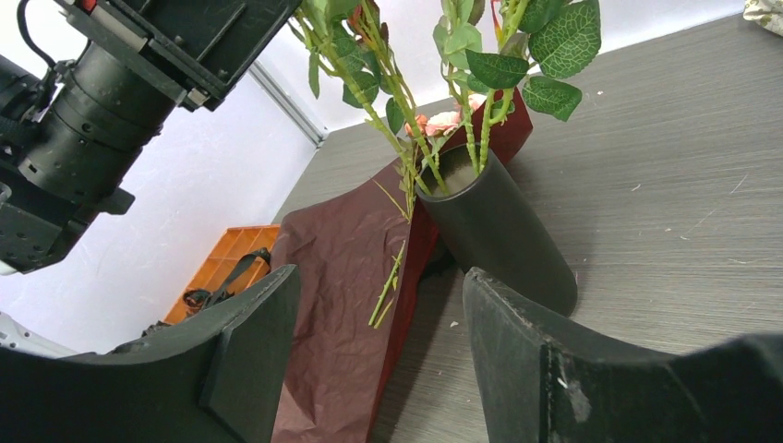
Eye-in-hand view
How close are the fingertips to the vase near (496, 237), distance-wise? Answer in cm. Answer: roughly 21.1 cm
